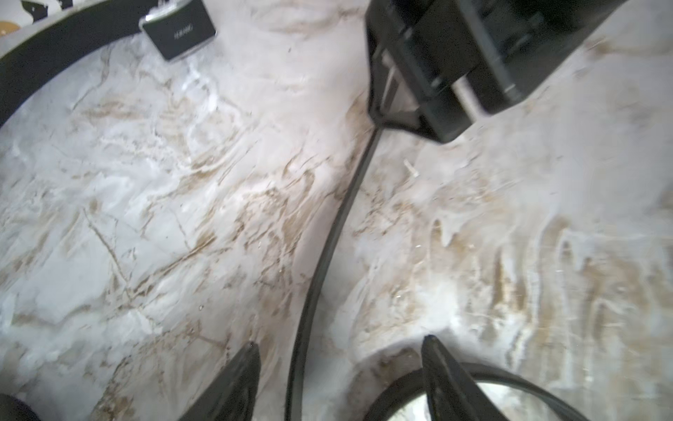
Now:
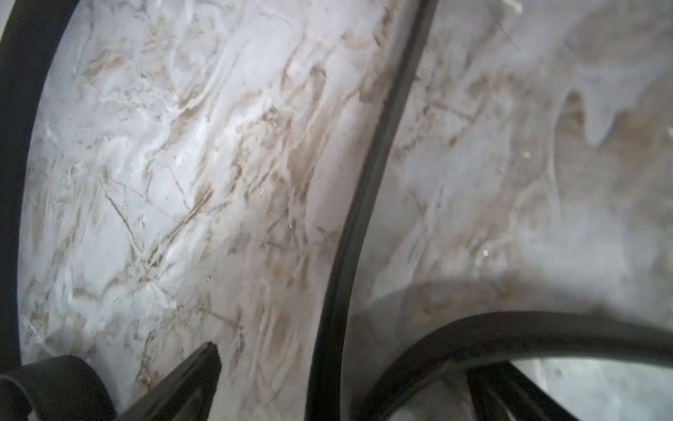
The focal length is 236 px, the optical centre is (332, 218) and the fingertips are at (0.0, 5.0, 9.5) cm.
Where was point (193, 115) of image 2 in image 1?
[205, 177]
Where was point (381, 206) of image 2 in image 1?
[344, 264]
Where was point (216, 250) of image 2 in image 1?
[212, 285]
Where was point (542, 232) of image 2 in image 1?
[424, 286]
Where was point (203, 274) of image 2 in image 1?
[196, 304]
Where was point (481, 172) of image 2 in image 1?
[397, 251]
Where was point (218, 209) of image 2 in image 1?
[218, 252]
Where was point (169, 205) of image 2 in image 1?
[168, 243]
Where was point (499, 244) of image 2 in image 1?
[405, 292]
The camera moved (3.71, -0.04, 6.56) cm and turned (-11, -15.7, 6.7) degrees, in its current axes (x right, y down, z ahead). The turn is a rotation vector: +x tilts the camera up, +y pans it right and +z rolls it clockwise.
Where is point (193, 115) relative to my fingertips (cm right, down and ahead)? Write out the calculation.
Same point in image 1: (205, 177)
Lens distortion: small
Corrected for the turn = (205, 177) rotated by (11, 15.7, -6.7) degrees = (270, 146)
Parallax in x = 270 - 193 = 77 px
Pixels from centre = 270 - 332 = -62 px
Depth = (focal length * move right - pixels from centre * move ahead) / parallax = (236 * 3.71 - (-62) * 6.56) / 77 = (875.56 - (-406.72)) / 77 = 1282.28 / 77 = 16.7 cm
Right of the camera ≈ -9.9 cm
Down from the camera ≈ -6.8 cm
From the fingertips = (right, down, depth) - fingertips = (-9.9, -6.8, 16.7) - (0.0, 5.0, 9.5) = (-9.9, -11.8, 7.2) cm
Is that point where the fingertips would close? no
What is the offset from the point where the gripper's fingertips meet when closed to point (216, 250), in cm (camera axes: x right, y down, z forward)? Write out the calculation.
Same point in image 1: (212, 285)
Lens distortion: small
Corrected for the turn = (212, 285) rotated by (11, 15.7, -6.7) degrees = (293, 243)
Parallax in x = 293 - 216 = 77 px
Pixels from centre = 293 - 332 = -39 px
Depth = (focal length * move right - pixels from centre * move ahead) / parallax = (236 * 3.71 - (-39) * 6.56) / 77 = (875.56 - (-255.84)) / 77 = 1131.4 / 77 = 14.7 cm
Right of the camera = (x - centre x) * depth / focal length = (216 - 332) * 14.7 / 236 = -7.2 cm
Down from the camera = (y - centre y) * depth / focal length = (250 - 218) * 14.7 / 236 = 2.0 cm
From the fingertips = (right, down, depth) - fingertips = (-7.2, 2.0, 14.7) - (0.0, 5.0, 9.5) = (-7.2, -3.0, 5.2) cm
Is that point where the fingertips would close? no
